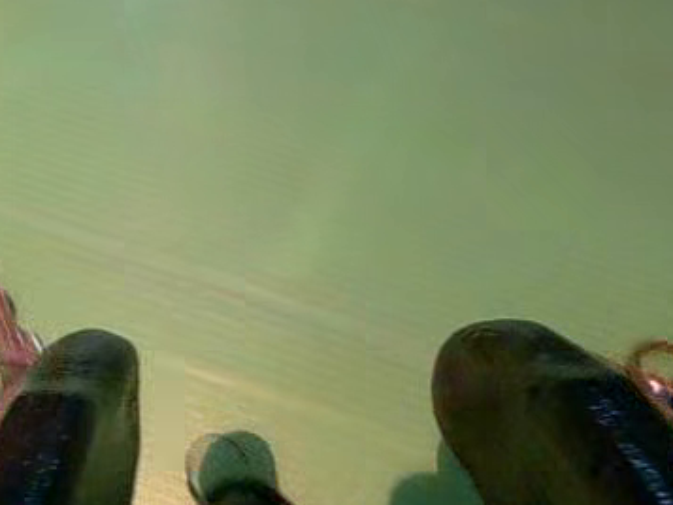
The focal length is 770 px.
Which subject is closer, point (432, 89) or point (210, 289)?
point (210, 289)

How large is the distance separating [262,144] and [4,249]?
0.224 ft

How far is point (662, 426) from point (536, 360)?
0.016 metres

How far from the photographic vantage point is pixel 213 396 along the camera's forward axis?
0.518 feet

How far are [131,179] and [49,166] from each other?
0.021 meters

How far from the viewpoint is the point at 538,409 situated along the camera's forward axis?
8.0 cm

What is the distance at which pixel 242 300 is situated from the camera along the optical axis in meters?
0.171

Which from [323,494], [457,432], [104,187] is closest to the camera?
[457,432]

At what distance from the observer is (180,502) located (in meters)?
0.146

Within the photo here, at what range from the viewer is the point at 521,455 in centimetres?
8.3

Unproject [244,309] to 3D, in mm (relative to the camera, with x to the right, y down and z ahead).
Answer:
(-21, 13, 170)

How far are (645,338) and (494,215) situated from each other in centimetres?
4.3

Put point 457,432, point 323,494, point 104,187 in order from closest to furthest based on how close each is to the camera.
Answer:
point 457,432, point 323,494, point 104,187

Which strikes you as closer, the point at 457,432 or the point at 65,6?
the point at 457,432

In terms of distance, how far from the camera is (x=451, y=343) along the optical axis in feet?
0.350

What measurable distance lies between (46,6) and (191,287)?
100mm

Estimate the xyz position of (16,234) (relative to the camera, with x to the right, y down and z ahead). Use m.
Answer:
(-0.075, -0.004, 0.173)

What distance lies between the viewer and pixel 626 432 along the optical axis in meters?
0.072

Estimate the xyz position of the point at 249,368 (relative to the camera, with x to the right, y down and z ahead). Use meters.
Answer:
(-0.019, 0.025, 0.162)

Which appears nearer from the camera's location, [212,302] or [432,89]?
[212,302]

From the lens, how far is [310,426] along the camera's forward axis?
156mm

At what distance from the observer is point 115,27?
0.689 ft

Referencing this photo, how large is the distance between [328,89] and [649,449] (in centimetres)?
15.2
